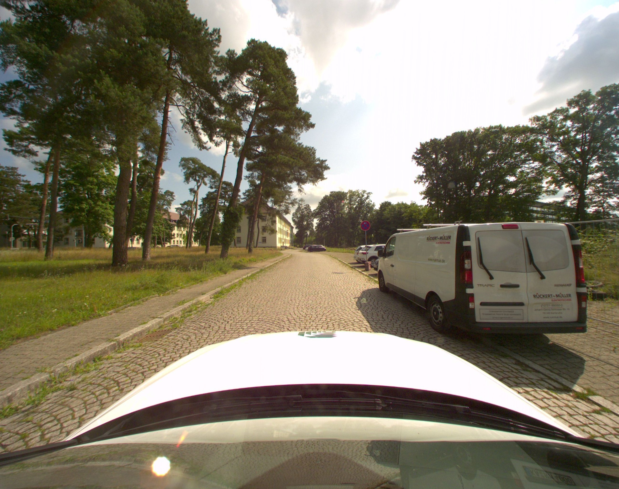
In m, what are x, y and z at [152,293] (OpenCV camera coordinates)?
(-4.77, 1.46, 6.84)

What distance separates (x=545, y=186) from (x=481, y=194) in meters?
10.6

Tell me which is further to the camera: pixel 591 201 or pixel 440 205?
pixel 440 205

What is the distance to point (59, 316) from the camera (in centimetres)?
466

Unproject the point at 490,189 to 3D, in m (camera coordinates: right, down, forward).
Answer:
(37.90, -11.44, 49.80)

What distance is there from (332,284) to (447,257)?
5.58 m

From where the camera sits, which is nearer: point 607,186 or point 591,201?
point 607,186

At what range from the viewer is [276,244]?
251 ft

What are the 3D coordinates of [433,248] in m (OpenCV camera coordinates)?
(2.25, 0.11, 4.35)

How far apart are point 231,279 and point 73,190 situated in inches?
1856

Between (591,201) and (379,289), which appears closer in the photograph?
(379,289)

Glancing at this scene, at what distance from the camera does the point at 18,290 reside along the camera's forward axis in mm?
6983

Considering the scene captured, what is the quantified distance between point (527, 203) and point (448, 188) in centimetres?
1432

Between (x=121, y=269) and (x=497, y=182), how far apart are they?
57961mm

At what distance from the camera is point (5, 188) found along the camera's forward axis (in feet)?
158

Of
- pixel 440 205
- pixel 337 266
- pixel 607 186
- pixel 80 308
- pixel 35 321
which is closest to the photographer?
pixel 35 321

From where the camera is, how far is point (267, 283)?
944 cm

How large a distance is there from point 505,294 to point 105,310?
7.88m

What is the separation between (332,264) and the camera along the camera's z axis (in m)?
18.3

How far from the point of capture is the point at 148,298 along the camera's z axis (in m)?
6.43

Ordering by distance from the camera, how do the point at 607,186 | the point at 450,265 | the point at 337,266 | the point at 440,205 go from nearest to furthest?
the point at 450,265 < the point at 337,266 < the point at 607,186 < the point at 440,205

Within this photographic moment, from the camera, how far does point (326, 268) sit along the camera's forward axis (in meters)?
15.2

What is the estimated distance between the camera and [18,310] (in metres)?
4.91
